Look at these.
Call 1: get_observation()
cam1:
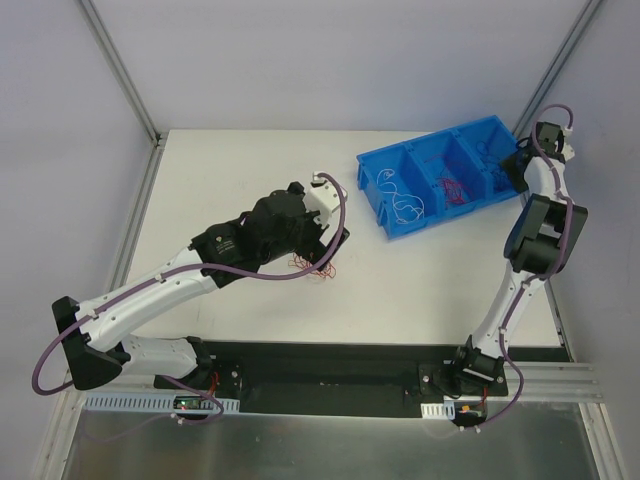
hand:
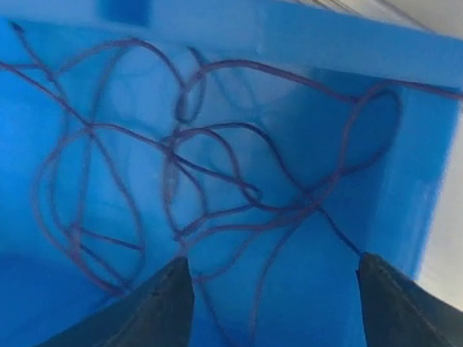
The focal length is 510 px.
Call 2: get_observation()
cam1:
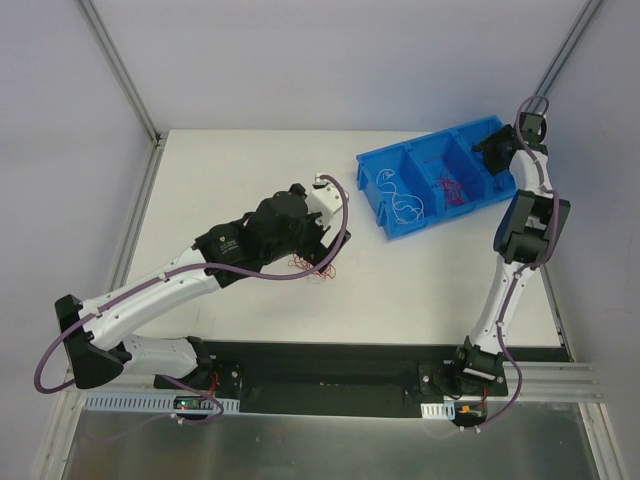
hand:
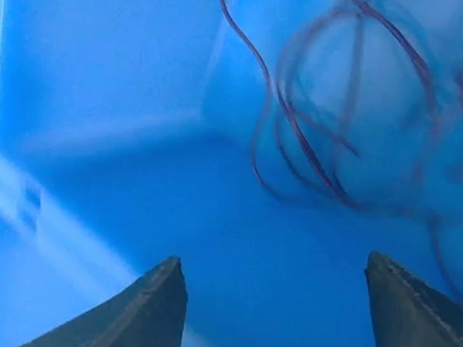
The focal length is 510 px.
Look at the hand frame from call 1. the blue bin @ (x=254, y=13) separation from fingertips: 7.8 cm
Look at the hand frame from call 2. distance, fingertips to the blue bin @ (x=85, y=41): 11.3 cm
